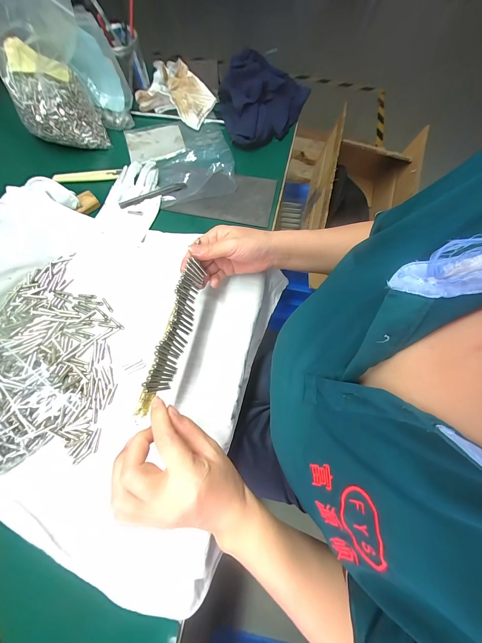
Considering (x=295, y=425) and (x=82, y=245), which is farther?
(x=82, y=245)

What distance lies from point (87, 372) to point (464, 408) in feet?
1.312

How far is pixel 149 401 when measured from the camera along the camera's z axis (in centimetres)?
25.6

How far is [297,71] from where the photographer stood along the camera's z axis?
167.9 centimetres

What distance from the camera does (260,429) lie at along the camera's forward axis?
421 mm

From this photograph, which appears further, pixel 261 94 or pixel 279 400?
pixel 261 94

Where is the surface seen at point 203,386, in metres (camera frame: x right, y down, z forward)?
(-0.051, 0.090, 0.346)

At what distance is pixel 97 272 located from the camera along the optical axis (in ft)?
1.322

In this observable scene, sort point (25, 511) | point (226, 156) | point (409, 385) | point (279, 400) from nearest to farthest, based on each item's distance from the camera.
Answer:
point (409, 385), point (279, 400), point (25, 511), point (226, 156)

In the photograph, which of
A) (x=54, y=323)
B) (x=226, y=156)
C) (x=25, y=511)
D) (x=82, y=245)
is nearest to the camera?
(x=25, y=511)

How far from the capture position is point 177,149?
49.2 cm

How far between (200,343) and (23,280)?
11.79 inches

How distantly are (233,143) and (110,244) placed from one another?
312 mm

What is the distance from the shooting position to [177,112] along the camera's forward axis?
1.699 ft

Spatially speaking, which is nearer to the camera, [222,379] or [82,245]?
[222,379]

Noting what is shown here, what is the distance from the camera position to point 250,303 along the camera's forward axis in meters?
0.390

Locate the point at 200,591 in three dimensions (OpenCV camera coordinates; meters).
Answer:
(-0.046, 0.306, 0.284)

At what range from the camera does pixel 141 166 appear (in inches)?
18.49

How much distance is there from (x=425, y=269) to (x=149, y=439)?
0.240 metres

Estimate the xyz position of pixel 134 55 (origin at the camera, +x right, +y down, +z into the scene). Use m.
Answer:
(-0.214, -0.538, 0.506)

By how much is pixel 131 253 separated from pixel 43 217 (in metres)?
0.140

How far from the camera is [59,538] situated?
11.09 inches

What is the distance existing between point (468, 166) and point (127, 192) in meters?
0.474
